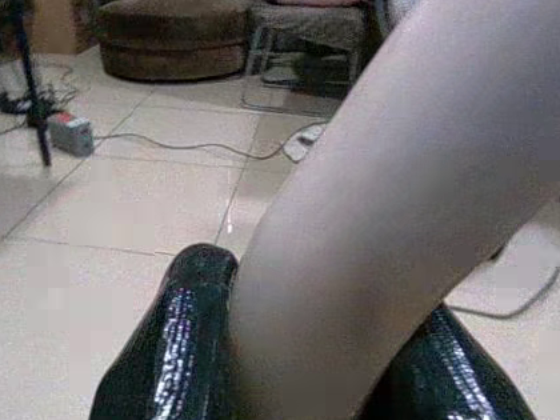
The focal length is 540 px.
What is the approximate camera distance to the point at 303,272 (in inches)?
2.45

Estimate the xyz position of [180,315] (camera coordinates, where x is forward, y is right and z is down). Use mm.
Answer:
(65, -12, 13)

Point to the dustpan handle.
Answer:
(414,171)

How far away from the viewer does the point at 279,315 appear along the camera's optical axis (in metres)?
0.06

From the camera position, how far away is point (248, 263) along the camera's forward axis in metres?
0.07

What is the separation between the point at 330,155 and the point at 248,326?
0.076ft

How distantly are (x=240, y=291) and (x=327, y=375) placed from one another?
15 millimetres

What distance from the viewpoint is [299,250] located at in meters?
0.06

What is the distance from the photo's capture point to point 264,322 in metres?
0.07

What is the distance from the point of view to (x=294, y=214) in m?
0.06

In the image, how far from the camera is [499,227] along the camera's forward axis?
62 mm

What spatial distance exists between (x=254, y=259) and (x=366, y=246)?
1.5 centimetres

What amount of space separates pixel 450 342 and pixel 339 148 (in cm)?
2.6

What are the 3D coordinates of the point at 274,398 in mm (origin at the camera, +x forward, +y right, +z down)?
(67, -1, 24)

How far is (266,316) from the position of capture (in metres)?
0.07
